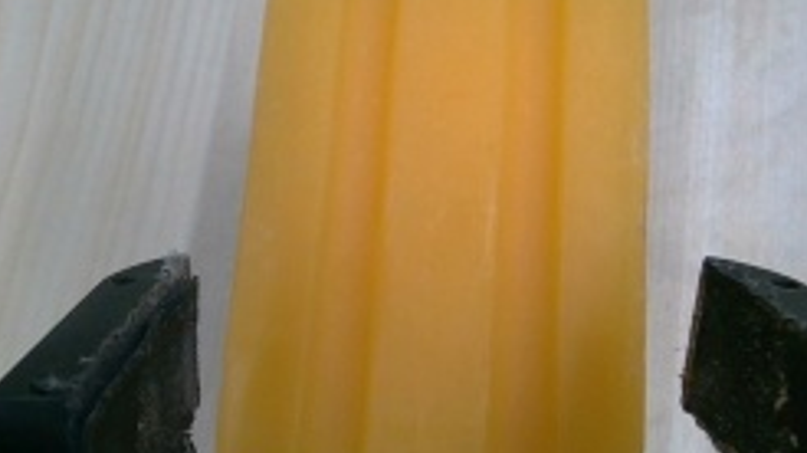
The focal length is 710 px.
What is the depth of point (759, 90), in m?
0.213
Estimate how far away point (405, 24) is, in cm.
13.1
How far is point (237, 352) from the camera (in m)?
0.121
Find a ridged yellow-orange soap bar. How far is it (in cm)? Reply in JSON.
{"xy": [434, 339], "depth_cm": 11.8}
